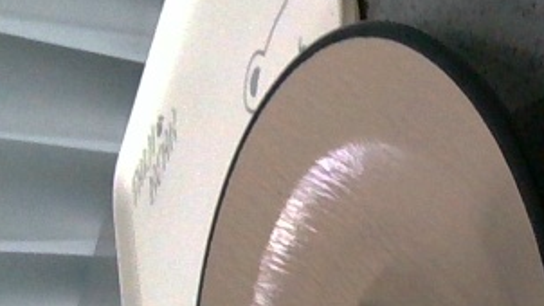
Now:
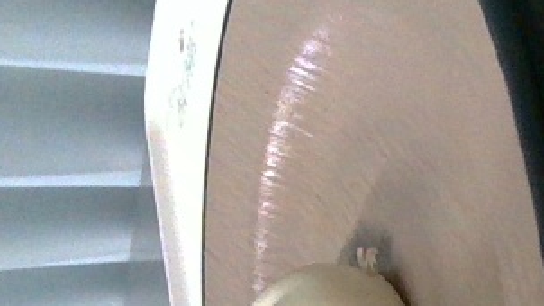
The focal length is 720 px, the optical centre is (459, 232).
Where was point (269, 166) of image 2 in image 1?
[272, 253]
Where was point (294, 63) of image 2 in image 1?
[308, 173]
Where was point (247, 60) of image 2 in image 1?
[263, 167]
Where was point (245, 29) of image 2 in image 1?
[266, 144]
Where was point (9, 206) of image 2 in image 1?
out of view
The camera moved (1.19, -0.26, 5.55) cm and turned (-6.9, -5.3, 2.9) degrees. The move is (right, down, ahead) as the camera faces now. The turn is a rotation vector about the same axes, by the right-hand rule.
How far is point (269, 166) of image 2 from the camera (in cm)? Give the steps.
Match in image 1: (272, 253)
Lens distortion: small
Corrected for the turn = (272, 253) rotated by (6.9, 5.3, -2.9) degrees = (340, 174)
Disparity in x = 340 - 269 = 71 px
Pixels from centre = 340 - 459 = -119 px
Depth = (focal length * move right - pixels from centre * move ahead) / disparity = (720 * 1.19 - (-119) * 5.55) / 71 = (856.8 - (-660.45)) / 71 = 1517.25 / 71 = 21.4 cm
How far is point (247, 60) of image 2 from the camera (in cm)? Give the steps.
Match in image 1: (263, 167)
Lens distortion: small
Corrected for the turn = (263, 167) rotated by (6.9, 5.3, -2.9) degrees = (325, 89)
Disparity in x = 325 - 247 = 78 px
Pixels from centre = 325 - 459 = -134 px
Depth = (focal length * move right - pixels from centre * move ahead) / disparity = (720 * 1.19 - (-134) * 5.55) / 78 = (856.8 - (-743.7)) / 78 = 1600.5 / 78 = 20.5 cm
